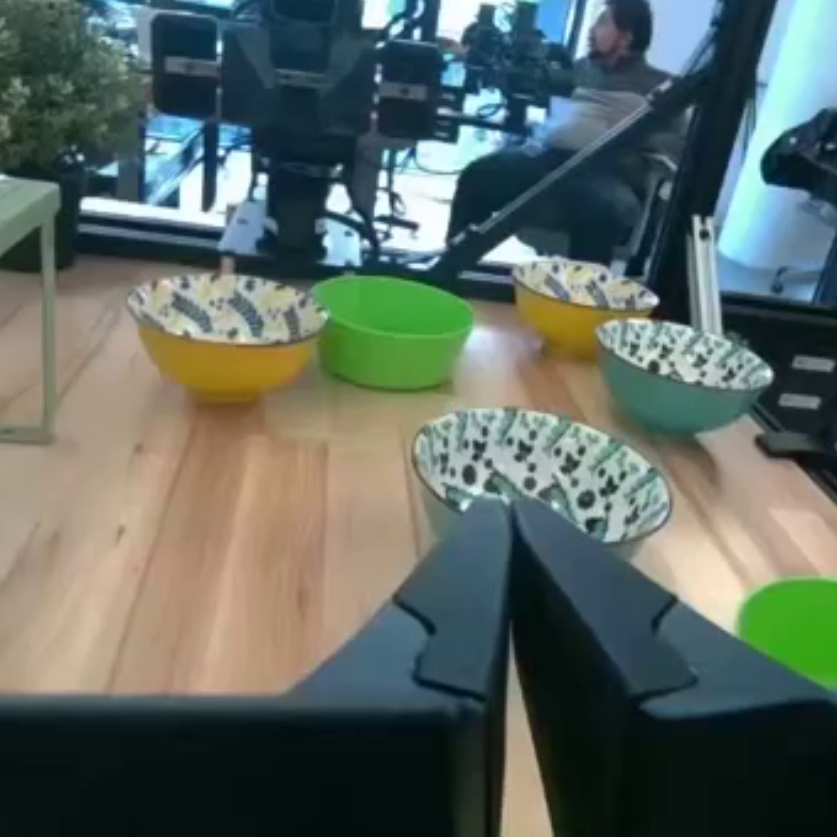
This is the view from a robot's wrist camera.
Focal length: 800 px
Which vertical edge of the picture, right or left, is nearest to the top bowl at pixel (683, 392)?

right

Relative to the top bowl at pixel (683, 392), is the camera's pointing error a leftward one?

yes

